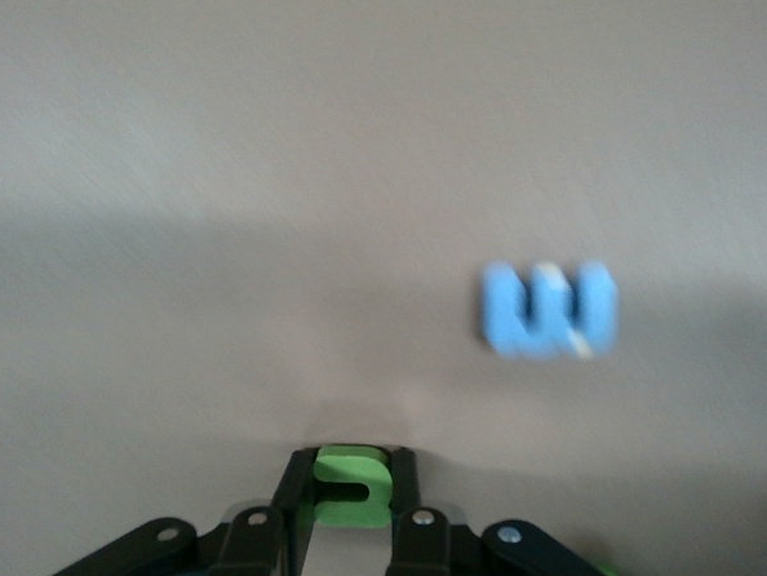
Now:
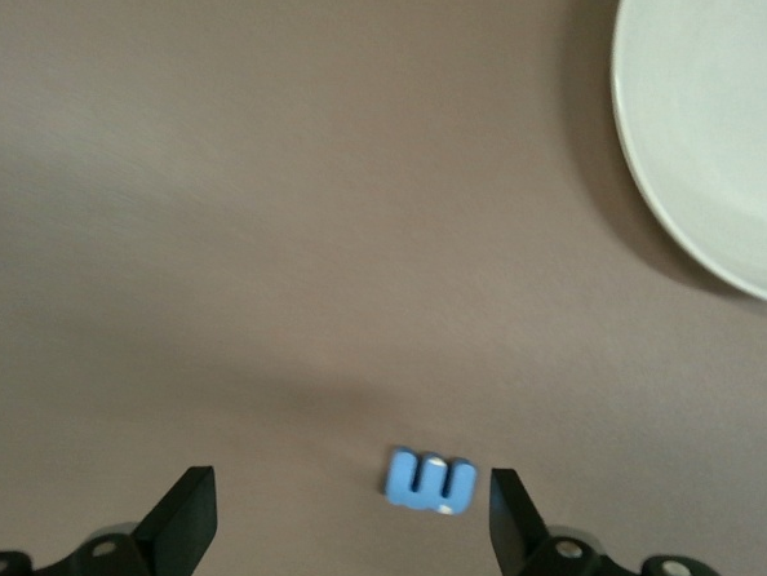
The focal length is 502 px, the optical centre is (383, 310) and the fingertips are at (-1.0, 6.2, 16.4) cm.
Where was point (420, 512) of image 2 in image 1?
[549, 364]
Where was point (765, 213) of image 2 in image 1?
out of view
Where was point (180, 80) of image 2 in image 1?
out of view
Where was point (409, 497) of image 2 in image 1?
[525, 334]
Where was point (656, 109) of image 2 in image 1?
out of view
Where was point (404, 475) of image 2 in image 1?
[510, 302]
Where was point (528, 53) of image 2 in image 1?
out of view
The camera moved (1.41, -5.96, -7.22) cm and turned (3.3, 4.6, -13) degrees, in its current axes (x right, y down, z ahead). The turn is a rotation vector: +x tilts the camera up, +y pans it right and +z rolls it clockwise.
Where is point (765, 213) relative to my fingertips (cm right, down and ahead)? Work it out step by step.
In image 1: out of view, so can't triangulate
Estimated depth: about 21.9 cm
Right of the camera: about 16.8 cm
Down from the camera: about -4.3 cm
Offset = (right, down, depth) - fingertips = (16.8, -4.3, 21.9) - (-1.0, 6.2, 16.4) = (17.8, -10.5, 5.5) cm
Between the fingers? no
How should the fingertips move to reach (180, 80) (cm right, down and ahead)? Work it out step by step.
In image 1: out of view, so can't triangulate
Estimated depth: about 21.0 cm
Right of the camera = (x - centre x) * depth / focal length = (180 - 383) * 21.0 / 502 = -8.5 cm
Down from the camera = (y - centre y) * depth / focal length = (80 - 310) * 21.0 / 502 = -9.6 cm
Offset = (right, down, depth) - fingertips = (-8.5, -9.6, 21.0) - (-1.0, 6.2, 16.4) = (-7.5, -15.8, 4.6) cm
Between the fingers? no
